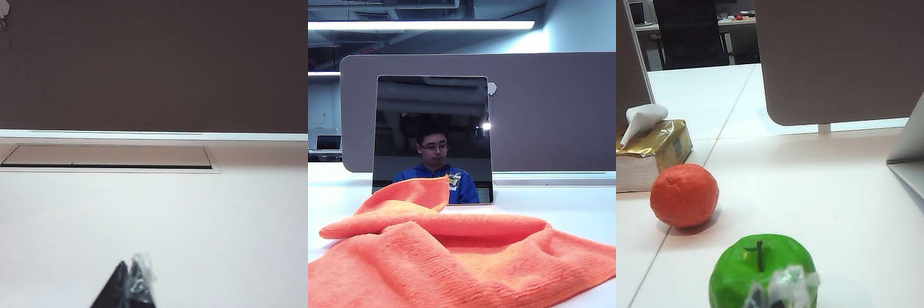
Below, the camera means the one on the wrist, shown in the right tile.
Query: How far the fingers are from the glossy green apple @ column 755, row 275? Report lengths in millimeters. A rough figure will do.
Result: The gap is 148 mm.
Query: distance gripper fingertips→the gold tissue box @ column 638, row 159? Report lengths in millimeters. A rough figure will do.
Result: Close to 425 mm.
